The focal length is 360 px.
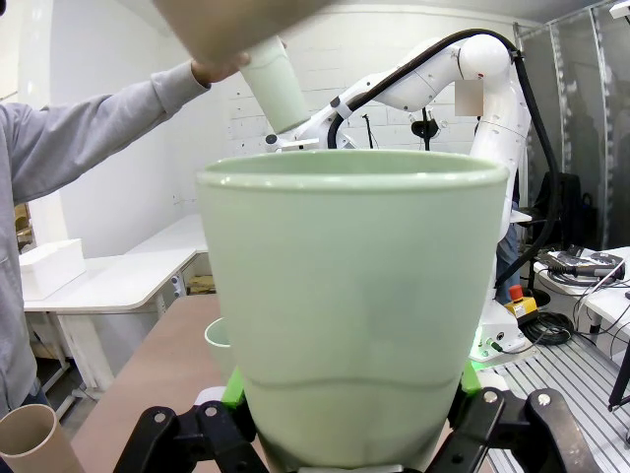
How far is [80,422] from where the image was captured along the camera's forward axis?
158.0 centimetres

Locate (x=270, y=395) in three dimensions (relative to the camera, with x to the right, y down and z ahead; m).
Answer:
(-0.012, 0.040, 0.088)

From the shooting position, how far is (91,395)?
1.840m

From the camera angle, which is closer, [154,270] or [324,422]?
[324,422]

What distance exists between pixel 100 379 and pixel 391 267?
2421mm

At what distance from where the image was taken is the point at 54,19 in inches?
50.94

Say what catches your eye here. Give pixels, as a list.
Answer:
- standing green cup (220, 345)

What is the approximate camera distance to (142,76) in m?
2.540

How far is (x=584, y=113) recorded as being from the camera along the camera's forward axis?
2.499m

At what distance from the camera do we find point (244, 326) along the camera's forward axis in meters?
0.082

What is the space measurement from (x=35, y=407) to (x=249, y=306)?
0.384m

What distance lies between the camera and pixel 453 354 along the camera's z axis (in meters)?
0.083

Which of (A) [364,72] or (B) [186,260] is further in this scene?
(A) [364,72]

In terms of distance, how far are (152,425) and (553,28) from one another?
4.203 metres

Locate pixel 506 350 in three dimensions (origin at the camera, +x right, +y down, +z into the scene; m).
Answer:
(0.464, 0.257, 0.760)

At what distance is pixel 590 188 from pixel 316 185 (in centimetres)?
361.9

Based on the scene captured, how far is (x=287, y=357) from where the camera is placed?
0.078 metres

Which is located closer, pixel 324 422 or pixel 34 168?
pixel 324 422
